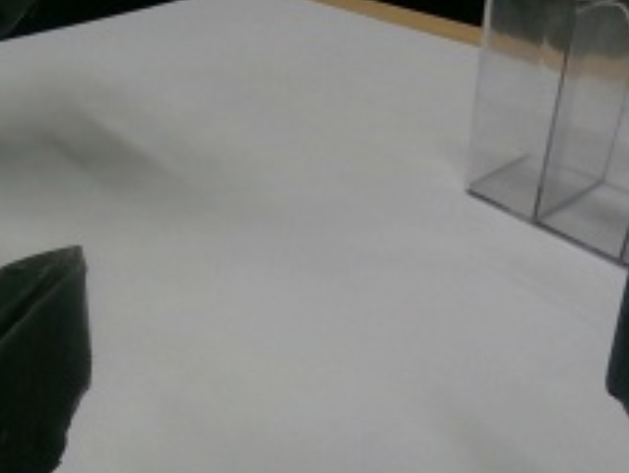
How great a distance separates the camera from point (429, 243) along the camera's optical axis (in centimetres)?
29.1

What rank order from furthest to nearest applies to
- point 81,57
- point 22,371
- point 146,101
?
point 81,57 > point 146,101 > point 22,371

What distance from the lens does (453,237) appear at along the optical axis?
29.4 cm

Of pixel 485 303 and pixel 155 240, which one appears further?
pixel 155 240

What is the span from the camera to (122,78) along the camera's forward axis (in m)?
0.47

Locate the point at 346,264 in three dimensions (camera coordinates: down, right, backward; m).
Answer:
(0.012, 0.014, -0.280)

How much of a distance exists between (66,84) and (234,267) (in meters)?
0.27

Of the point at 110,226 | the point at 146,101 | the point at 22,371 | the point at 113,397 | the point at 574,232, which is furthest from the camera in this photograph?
the point at 146,101

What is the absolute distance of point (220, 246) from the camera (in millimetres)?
292

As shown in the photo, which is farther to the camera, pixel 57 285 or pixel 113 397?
pixel 113 397

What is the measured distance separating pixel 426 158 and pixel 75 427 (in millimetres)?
232

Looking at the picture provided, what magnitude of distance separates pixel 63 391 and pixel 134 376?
149 millimetres

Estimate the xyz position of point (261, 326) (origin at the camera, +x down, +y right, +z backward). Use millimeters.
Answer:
(35, -21, -248)

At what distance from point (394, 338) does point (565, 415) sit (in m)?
0.06

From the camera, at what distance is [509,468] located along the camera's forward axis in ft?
0.64

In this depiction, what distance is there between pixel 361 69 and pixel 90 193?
22.9 cm

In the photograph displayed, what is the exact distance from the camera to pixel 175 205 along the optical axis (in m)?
0.32

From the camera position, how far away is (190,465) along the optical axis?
0.20 m

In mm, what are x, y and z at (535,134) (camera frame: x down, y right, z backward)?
(-43, 94, -280)

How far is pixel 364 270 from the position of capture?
276 mm

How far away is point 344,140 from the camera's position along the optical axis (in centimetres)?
38.0

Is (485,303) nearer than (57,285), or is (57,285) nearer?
(57,285)

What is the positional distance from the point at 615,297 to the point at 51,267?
0.23m
